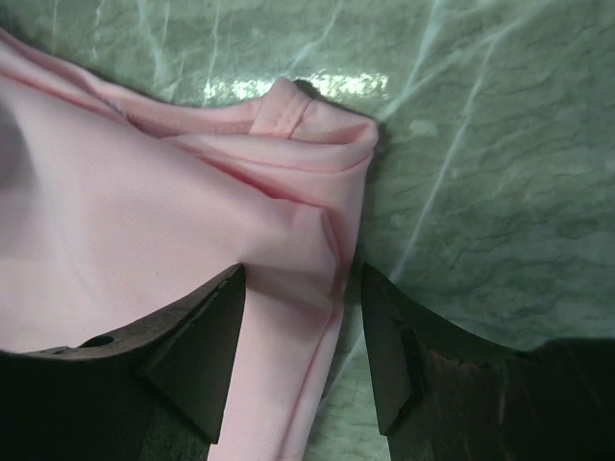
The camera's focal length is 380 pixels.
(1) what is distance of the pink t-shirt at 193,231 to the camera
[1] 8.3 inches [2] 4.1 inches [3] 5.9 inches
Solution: 3
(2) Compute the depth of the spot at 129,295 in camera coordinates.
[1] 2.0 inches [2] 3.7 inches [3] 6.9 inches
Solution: 3
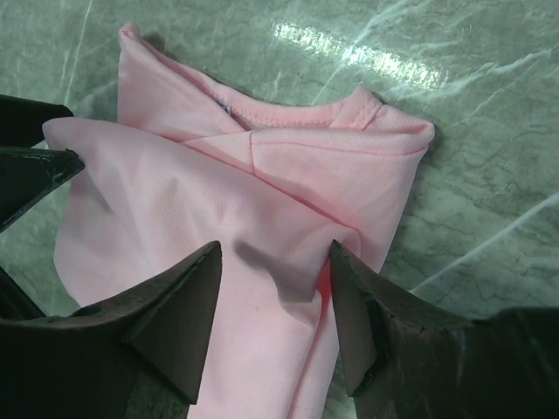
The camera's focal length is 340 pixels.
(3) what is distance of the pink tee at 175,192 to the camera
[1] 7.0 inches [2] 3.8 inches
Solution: 1
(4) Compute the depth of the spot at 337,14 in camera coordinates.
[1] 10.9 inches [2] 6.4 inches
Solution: 2
